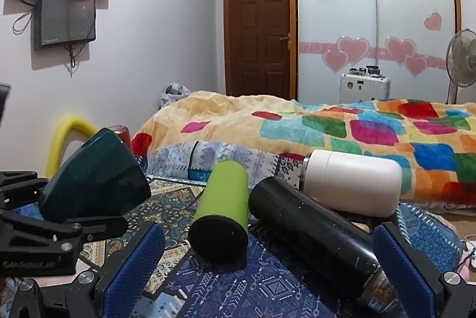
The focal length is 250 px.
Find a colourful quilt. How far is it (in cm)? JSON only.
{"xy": [355, 139], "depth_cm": 71.9}
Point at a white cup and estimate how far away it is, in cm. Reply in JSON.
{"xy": [351, 181], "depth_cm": 30.7}
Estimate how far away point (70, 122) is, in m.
1.028
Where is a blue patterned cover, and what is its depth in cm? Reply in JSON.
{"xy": [259, 316], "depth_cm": 19.2}
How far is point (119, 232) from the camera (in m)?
0.157
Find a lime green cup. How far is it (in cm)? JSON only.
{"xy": [222, 211], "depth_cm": 25.0}
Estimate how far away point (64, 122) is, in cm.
99.9
